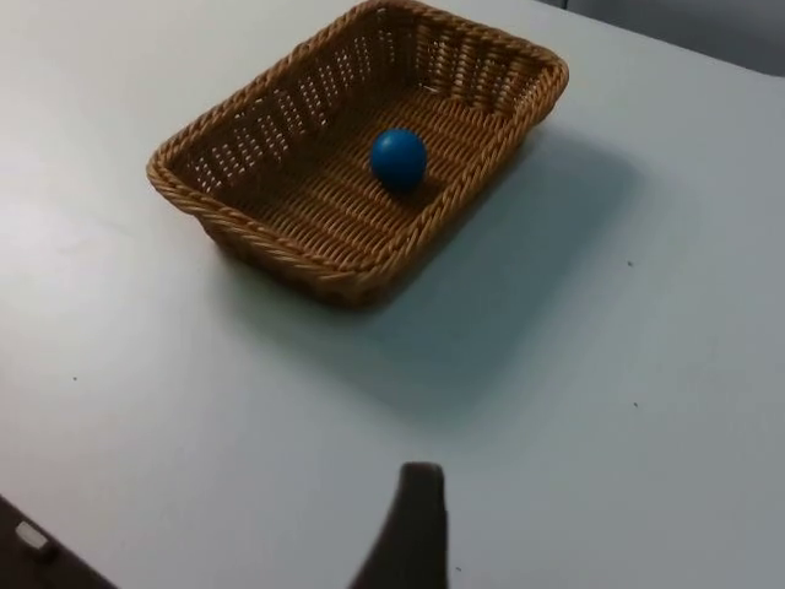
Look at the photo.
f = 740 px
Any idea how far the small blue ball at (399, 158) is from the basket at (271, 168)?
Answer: Just about 10.8 cm.
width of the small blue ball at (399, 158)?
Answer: Somewhere near 4.1 cm.
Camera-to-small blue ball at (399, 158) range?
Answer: Around 54.4 cm.
